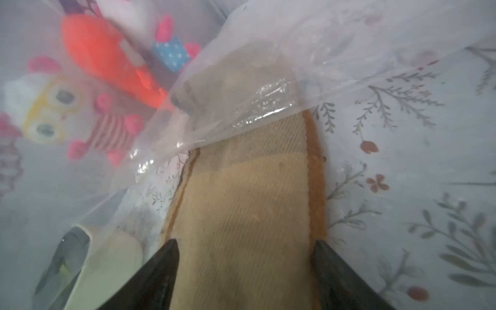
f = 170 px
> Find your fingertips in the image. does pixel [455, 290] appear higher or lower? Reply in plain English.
In the image, pixel [455, 290] appears lower than the fingertips.
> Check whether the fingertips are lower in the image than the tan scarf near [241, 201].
Yes.
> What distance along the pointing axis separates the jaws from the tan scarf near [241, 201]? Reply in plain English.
To be level with the tan scarf near [241, 201], the gripper must still advance 1.6 inches.
